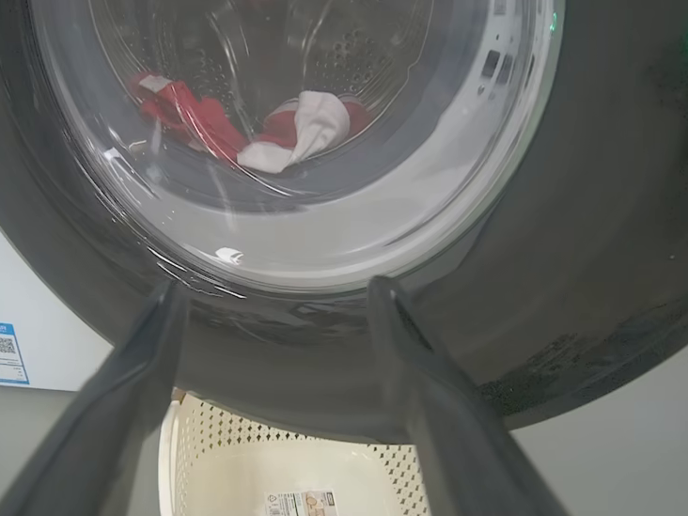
> Depth of point [609, 479] from the viewer, in millimetres? Reply in plain English.
Point [609, 479] has a depth from the camera of 715 mm.
> How far does the camera sit from point [654, 405], in millimetres? Reply in plain English.
Point [654, 405] sits 879 mm from the camera.
> Taking point [290, 476] as the closer one, how much farther is point [637, 462], in millimetres? Reply in plain English.
How much farther point [637, 462] is than point [290, 476] from the camera: 212 mm.
> Give me the depth of point [539, 451]. I need it in millimetres. Reply in plain English.
Point [539, 451] has a depth from the camera of 701 mm.
> Estimate, in the real 3D scene, the distance from point [290, 476] to point [539, 451]. I need it in millimetres. Reply in plain English.
The segment joining point [290, 476] and point [539, 451] has a length of 373 mm.
> How much distance separates the camera from point [597, 490], in millimetres? Reply in plain English.
The range from the camera to point [597, 490] is 693 mm.
